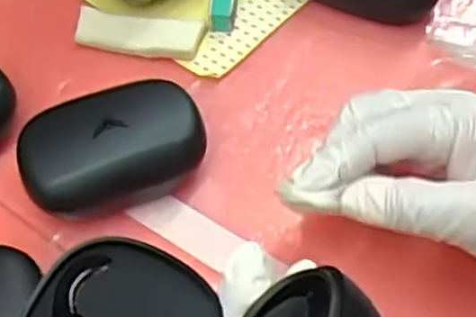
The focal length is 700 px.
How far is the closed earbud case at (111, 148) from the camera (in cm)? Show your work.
Opposite edges: (19, 175), (203, 122)
Actual size: about 9.0 cm
Size in pixels = sqrt((203 - 19)^2 + (175 - 122)^2) = 191 px
Distance = focal length * actual size / size in pixels = 700 * 9.0 / 191 = 33.0 cm
